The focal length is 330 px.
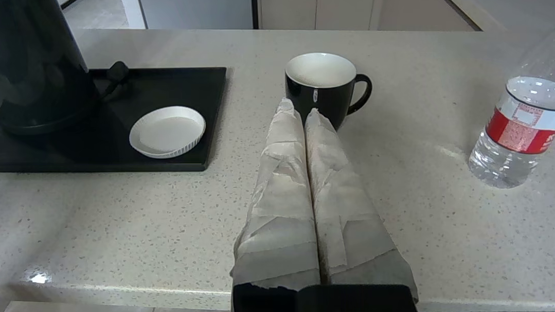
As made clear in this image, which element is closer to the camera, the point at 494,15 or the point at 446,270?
the point at 446,270

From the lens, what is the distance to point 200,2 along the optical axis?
5.172 feet

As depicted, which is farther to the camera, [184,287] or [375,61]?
[375,61]

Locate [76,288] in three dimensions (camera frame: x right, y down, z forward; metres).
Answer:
(-0.194, 0.127, 0.319)

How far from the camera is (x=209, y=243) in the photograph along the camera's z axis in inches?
13.88

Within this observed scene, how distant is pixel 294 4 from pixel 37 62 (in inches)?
57.61

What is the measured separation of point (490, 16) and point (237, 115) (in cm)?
67.4

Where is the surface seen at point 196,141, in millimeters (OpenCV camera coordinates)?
(-110, -21, 447)

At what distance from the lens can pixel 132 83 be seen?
0.56 metres

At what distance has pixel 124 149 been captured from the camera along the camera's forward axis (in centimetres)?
44.6

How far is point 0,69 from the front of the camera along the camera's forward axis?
40.6 cm

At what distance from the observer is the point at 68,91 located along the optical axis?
46.4cm

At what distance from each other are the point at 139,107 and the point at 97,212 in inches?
7.69

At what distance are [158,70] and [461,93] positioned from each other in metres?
0.52

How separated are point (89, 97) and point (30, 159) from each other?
122mm

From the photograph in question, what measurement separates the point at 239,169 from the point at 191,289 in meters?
0.15

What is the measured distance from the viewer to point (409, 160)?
1.445 feet

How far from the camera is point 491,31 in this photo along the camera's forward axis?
75.2 centimetres

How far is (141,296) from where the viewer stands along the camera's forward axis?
1.048 ft

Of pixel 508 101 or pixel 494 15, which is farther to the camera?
pixel 494 15

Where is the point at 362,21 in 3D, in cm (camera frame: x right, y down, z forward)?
(45.2, -71.5, 173.4)
